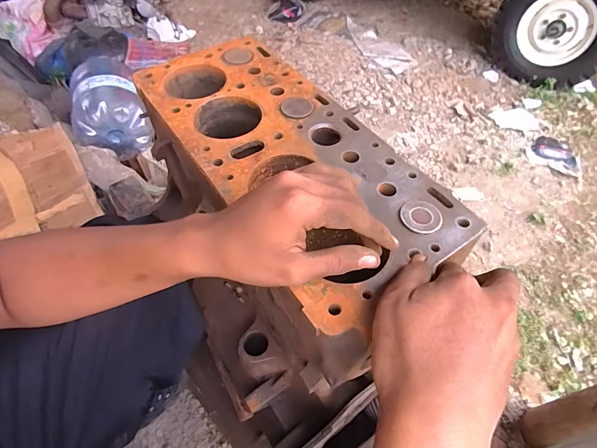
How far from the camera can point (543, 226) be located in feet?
5.41

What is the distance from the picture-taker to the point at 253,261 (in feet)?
0.88

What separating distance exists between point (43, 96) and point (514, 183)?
6.949 feet

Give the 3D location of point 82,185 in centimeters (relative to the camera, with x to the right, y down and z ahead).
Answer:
(-49.1, -8.7, 84.2)

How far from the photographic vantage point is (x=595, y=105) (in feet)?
7.23

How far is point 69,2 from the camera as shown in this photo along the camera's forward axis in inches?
61.62

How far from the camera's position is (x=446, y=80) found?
2.43 m

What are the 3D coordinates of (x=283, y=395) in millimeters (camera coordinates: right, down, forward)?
(-20, 225, 485)

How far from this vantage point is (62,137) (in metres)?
0.93

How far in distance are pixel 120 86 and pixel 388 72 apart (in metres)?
1.83

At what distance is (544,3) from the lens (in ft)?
6.87

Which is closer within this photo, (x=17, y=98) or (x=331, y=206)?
(x=331, y=206)

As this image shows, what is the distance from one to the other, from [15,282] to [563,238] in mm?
1890

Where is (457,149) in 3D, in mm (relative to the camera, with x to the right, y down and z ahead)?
(878, -414, 2042)

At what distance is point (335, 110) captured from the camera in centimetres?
43.2

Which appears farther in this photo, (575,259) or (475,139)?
(475,139)

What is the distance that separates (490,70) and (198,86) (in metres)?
2.59

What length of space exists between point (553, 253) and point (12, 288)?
70.84 inches

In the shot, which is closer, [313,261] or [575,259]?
[313,261]

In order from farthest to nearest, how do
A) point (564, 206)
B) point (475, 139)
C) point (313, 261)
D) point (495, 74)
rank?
point (495, 74) > point (475, 139) > point (564, 206) > point (313, 261)

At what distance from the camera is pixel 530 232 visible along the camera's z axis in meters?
1.63

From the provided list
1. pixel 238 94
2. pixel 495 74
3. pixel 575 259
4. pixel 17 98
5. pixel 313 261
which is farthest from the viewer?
pixel 495 74

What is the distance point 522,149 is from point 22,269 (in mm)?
2278
